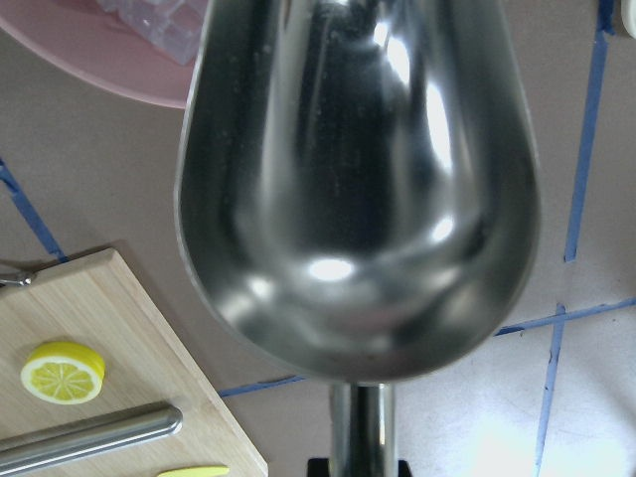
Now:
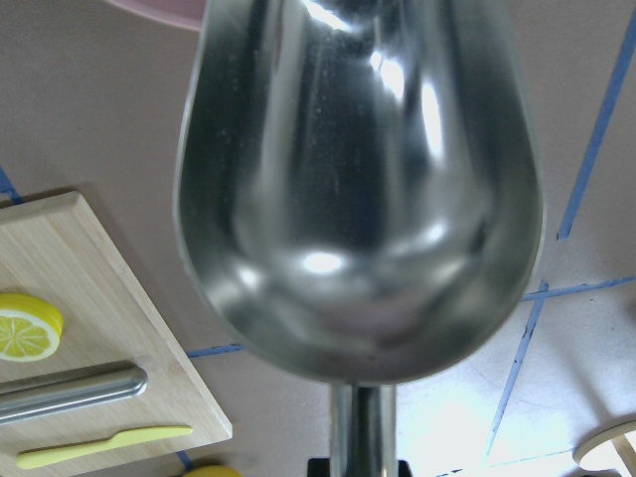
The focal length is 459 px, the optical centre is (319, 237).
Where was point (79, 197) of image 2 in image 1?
[114, 252]
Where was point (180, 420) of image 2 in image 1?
[216, 460]
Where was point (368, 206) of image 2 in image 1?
moved
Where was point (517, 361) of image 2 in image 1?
[548, 388]
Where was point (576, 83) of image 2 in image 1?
[553, 115]
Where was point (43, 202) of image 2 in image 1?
[84, 259]
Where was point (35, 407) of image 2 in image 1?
[82, 449]
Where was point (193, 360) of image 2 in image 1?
[224, 399]
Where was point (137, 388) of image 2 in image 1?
[173, 426]
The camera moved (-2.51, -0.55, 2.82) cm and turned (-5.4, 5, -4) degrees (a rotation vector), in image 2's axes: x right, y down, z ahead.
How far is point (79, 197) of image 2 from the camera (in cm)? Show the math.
Same point in image 1: (114, 252)
Lens distortion: small
With the camera's turn undone = (114, 252) rotated by (5.4, -5, 4) degrees = (64, 192)
Parallax in x = 64 - 79 = -15 px
Pixels from centre = 64 - 319 = -255 px
Depth = (focal length * move right - pixels from centre * move ahead) / parallax = (459 * (-2.51) - (-255) * 2.82) / (-15) = (-1152.09 - (-719.1)) / (-15) = -432.99 / (-15) = 28.9 cm
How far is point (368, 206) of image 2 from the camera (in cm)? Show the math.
Same point in image 1: it moved, so can't triangulate
Depth ≈ 14.9 cm
